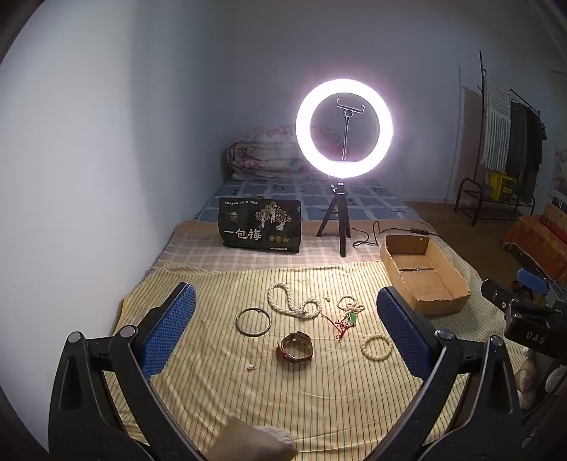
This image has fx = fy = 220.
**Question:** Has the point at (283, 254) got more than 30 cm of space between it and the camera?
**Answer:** Yes.

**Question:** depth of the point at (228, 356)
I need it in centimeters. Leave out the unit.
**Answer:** 32

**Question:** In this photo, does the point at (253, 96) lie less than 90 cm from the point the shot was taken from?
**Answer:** No.

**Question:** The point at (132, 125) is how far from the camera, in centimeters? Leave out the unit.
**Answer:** 42

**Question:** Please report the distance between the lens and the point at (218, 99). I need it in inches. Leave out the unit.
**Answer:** 44

